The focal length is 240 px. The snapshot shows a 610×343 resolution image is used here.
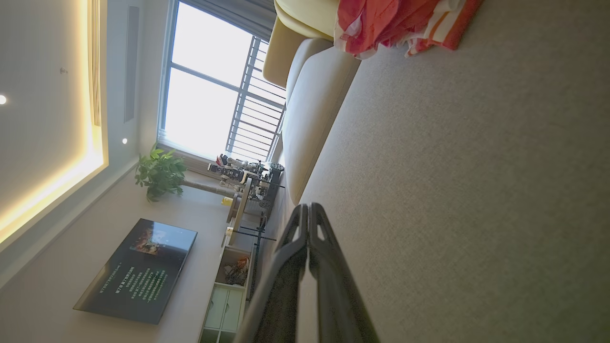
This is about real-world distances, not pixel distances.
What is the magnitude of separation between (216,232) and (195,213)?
49.3cm

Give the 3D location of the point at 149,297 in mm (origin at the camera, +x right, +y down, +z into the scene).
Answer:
(-1579, 1080, 2333)

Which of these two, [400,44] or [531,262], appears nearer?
[531,262]

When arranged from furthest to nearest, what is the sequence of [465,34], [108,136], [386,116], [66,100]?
[108,136], [66,100], [386,116], [465,34]

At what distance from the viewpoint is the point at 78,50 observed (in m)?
2.326

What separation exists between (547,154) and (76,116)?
385.9cm

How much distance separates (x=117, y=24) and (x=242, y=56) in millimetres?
1610

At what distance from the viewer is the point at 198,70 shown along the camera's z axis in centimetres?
378.5

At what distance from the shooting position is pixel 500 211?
13.3 cm

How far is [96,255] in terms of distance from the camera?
253.5 cm

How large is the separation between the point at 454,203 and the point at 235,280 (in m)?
2.945

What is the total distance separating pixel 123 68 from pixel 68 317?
3013 millimetres

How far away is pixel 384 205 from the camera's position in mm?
220

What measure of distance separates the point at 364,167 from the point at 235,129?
4.448 m

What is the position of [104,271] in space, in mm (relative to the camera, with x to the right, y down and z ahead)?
(-2088, 840, 2365)

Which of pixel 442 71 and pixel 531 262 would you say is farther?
pixel 442 71

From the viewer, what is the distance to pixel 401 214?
19.9cm

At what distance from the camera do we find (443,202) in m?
0.166

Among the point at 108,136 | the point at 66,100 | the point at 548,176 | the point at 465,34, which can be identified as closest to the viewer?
the point at 548,176

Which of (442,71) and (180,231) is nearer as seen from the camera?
(442,71)

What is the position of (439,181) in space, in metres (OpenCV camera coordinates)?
(0.099, -0.007, 0.172)

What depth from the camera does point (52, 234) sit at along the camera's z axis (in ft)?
8.107

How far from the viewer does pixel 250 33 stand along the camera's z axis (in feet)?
11.042
